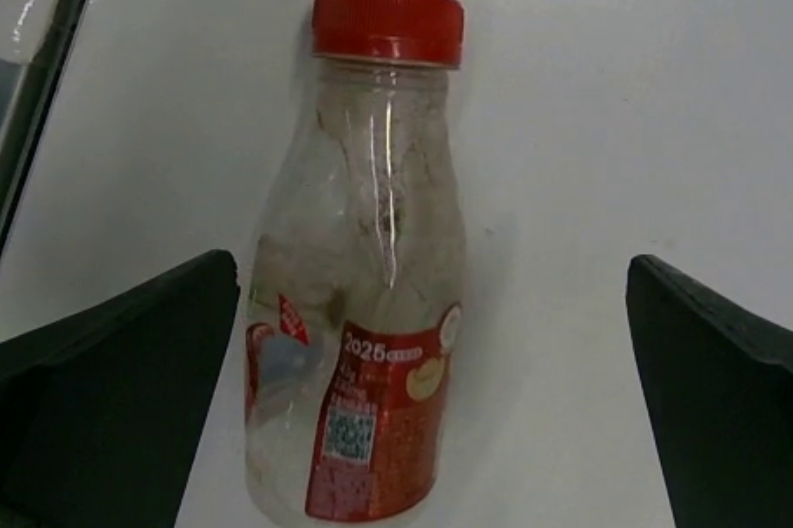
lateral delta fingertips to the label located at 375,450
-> 1.5 cm to the left.
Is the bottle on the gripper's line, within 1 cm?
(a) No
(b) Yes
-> (a) No
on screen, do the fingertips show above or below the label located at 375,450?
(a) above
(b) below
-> (a) above
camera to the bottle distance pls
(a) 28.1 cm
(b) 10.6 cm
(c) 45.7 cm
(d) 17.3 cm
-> (d) 17.3 cm
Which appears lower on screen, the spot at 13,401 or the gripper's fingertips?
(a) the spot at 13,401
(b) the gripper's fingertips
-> (a) the spot at 13,401
